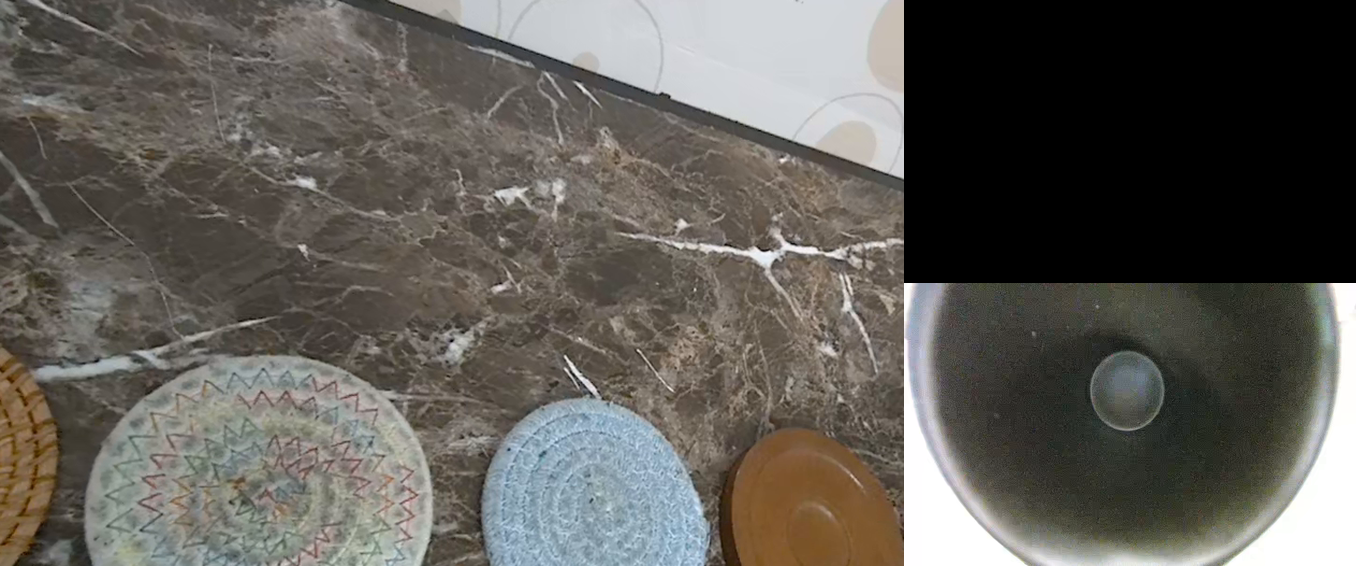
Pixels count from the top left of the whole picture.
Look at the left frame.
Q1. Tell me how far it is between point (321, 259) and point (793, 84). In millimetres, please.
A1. 357mm.

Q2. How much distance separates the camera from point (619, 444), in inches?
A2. 12.5in.

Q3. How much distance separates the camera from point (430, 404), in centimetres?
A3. 31.3cm.

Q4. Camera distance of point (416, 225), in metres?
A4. 0.360m.

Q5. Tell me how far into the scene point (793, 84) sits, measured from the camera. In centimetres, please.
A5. 49.4cm.

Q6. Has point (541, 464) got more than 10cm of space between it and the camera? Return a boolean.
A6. True

